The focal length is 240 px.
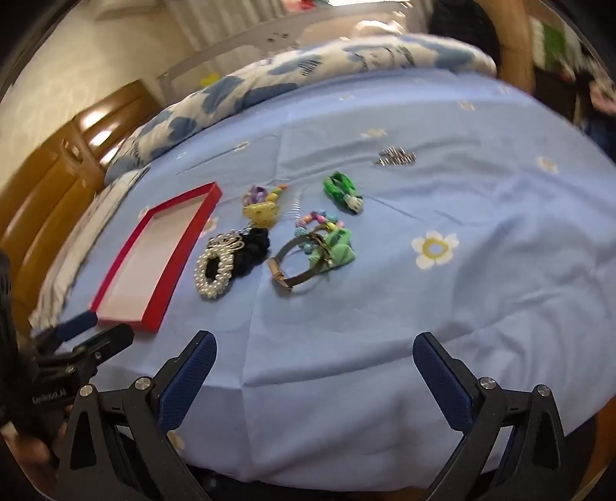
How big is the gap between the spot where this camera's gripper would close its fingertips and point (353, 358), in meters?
0.047

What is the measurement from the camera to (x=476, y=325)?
134mm

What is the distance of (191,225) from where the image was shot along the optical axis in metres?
0.337

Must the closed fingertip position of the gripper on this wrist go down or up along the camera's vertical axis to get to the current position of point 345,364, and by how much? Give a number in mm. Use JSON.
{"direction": "down", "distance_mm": 33}

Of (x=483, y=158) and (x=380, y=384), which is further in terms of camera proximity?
(x=483, y=158)

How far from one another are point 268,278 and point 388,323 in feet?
0.440

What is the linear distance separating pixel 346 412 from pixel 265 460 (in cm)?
7.1

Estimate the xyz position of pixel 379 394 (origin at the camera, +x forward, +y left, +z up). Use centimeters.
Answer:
(13.2, -4.3, -8.4)

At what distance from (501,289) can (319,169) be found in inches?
12.81

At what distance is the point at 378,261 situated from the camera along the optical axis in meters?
0.205

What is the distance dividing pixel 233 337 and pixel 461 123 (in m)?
0.523

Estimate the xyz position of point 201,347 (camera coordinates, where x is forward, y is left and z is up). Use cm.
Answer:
(9.3, 5.0, -3.7)

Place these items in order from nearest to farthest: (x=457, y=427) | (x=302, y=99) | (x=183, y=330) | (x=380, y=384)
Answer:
1. (x=457, y=427)
2. (x=380, y=384)
3. (x=183, y=330)
4. (x=302, y=99)

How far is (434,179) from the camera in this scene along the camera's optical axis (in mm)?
257

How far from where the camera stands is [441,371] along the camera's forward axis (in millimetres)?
78

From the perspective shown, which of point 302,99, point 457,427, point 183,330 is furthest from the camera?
point 302,99

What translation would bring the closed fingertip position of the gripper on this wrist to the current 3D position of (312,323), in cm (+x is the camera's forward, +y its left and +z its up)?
(5.9, 0.2, -1.1)

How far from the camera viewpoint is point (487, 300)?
13.9cm

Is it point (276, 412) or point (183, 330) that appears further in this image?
point (183, 330)

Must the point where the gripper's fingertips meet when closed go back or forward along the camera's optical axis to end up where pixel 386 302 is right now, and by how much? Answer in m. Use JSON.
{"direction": "forward", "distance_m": 0.044}

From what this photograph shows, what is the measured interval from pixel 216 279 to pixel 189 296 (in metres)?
0.056

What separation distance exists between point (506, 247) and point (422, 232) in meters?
0.084

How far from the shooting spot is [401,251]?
0.201 m

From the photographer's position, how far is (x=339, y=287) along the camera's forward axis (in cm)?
20.3

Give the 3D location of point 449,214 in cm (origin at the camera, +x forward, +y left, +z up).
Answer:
(20.6, -13.7, 5.0)

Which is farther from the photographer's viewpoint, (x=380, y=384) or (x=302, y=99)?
(x=302, y=99)

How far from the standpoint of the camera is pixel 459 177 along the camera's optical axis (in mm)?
241
